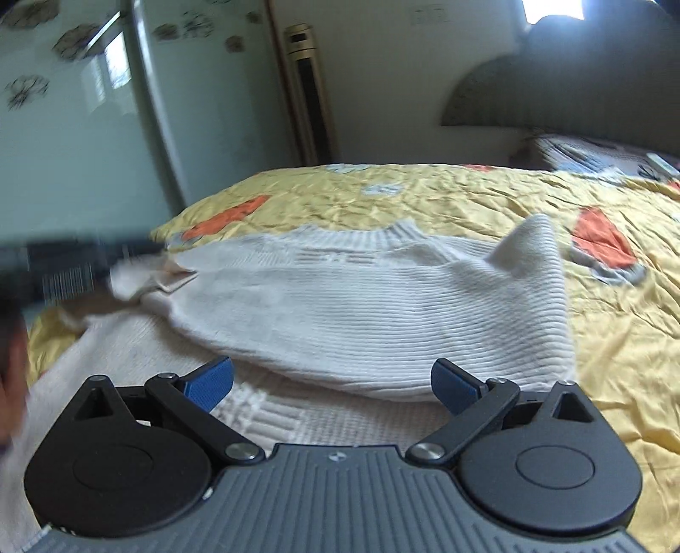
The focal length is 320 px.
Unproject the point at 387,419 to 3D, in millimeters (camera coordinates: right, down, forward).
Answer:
(28, 74, 162)

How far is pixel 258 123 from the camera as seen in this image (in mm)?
1249

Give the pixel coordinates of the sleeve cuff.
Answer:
(140, 281)

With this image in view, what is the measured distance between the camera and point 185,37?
30.76 inches

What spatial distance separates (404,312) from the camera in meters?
0.221

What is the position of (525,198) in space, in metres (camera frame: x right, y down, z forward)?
(0.290, -0.131, 0.407)

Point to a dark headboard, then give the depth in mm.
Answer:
[573,94], 847 mm

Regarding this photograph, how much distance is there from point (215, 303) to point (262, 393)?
0.115m

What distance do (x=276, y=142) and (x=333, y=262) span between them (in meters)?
1.297

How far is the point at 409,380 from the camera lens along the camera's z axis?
0.535 feet

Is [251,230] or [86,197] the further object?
[86,197]

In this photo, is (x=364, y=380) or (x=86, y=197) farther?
(x=86, y=197)

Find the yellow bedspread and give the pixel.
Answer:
[616, 340]

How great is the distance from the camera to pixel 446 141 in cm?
123.6

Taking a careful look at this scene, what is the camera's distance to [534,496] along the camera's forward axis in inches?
1.49

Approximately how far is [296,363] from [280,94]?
1555 mm

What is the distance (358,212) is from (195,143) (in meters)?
0.844

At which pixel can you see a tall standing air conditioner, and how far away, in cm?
(308, 94), 115.5 cm

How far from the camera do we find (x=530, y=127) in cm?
103.3

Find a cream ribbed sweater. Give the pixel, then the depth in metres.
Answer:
(361,310), 0.229 metres

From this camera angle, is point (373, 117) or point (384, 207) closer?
point (384, 207)

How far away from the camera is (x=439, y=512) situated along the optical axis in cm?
4.0
